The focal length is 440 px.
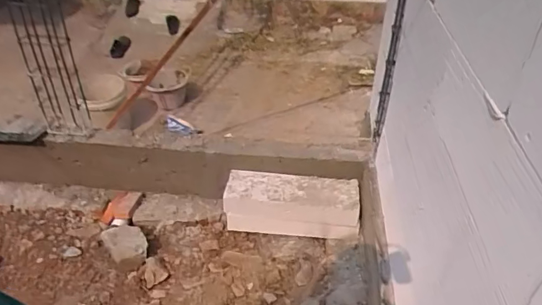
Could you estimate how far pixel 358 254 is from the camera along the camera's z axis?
185.5 centimetres

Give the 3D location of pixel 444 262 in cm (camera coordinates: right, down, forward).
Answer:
(41.3, 26.2, 105.5)

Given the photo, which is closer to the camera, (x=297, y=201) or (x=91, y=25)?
(x=297, y=201)

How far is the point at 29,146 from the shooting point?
1.735 m

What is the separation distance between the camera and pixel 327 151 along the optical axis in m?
1.875

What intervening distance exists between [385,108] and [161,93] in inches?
43.85

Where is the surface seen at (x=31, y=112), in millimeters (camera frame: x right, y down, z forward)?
(-1211, -201, 2241)

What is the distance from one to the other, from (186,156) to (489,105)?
4.125ft

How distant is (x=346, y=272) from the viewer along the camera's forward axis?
5.833ft

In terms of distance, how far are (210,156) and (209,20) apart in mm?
1052

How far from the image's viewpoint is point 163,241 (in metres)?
1.829

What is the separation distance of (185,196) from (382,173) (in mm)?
835

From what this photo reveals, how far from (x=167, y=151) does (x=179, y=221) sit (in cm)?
30.6

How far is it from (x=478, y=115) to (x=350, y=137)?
1.598 m

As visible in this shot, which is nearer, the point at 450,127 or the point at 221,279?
the point at 450,127

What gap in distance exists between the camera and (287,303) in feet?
5.441

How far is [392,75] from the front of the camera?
1.802 m

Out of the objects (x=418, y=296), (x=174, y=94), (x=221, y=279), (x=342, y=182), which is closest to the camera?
(x=418, y=296)

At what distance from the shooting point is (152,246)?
1.793m

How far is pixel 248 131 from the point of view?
103.08 inches

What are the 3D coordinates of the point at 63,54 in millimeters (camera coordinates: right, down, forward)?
(-728, -343, 1552)

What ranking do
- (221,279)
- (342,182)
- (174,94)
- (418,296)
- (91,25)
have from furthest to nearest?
(91,25), (174,94), (342,182), (221,279), (418,296)
